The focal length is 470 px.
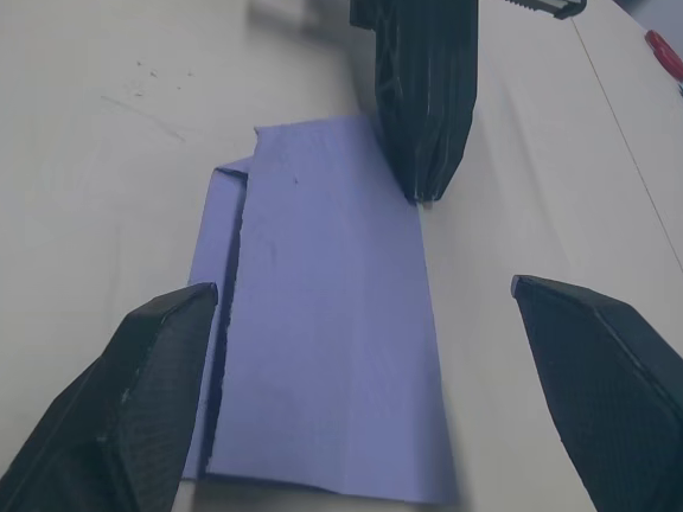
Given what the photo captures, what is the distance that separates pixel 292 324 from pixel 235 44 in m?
0.107

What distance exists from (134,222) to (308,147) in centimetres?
6.0

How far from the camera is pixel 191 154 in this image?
131mm

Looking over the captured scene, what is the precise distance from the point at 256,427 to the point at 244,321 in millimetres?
24

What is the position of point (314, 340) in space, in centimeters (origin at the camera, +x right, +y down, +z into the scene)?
(-0.6, 2.0, 11.2)

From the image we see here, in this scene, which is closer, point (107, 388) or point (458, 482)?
point (107, 388)

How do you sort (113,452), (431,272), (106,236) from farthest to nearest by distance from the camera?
1. (431,272)
2. (106,236)
3. (113,452)

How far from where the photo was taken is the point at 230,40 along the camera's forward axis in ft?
0.530

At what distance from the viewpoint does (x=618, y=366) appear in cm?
6.9

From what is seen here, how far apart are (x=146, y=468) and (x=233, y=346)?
3.8 cm

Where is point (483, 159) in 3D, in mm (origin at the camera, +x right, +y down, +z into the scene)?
(64, -44, 211)

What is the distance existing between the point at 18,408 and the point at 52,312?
0.78 inches

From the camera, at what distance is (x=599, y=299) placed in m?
0.080

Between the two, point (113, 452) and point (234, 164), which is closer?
point (113, 452)

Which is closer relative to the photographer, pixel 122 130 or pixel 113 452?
pixel 113 452

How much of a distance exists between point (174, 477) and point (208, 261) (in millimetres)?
53

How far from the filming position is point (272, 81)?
16.0 centimetres

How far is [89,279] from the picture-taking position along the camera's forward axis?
0.103 meters

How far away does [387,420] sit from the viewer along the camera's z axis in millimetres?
112

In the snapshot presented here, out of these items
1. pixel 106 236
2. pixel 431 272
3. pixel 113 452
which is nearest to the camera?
pixel 113 452

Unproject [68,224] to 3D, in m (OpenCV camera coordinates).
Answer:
(-0.064, -0.007, 0.106)

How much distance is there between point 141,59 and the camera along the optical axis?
0.140 m

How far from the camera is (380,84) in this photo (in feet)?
0.537
